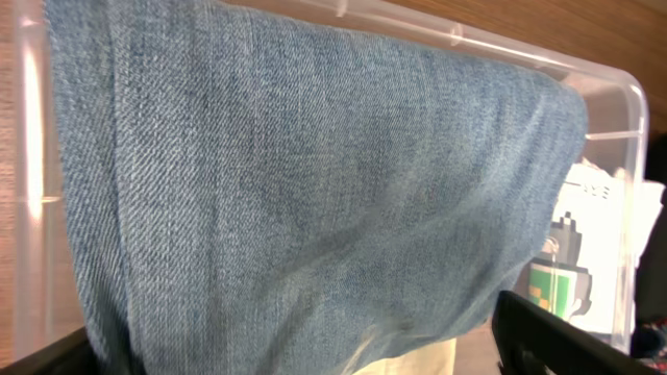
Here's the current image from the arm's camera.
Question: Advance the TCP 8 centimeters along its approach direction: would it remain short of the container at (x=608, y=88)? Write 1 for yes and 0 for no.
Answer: 1

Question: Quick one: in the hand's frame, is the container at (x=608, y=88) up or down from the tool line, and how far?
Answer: Up 4.1 centimeters

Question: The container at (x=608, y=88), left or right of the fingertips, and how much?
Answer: Right 15.1 centimeters

